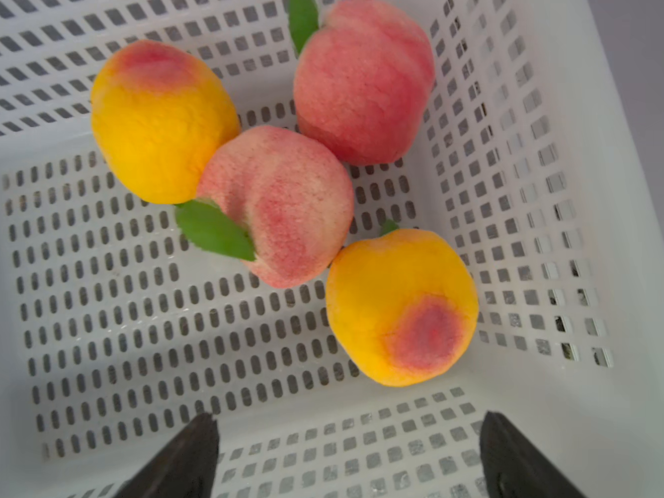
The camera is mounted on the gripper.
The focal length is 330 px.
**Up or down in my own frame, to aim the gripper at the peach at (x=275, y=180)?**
up

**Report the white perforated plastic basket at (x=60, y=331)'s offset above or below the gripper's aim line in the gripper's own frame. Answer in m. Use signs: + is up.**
-0.050

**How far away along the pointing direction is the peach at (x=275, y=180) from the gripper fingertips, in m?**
0.074

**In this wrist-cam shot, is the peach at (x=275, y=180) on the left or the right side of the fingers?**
left

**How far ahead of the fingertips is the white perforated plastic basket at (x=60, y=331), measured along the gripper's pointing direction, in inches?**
3.9

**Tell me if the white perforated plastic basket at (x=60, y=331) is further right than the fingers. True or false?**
false

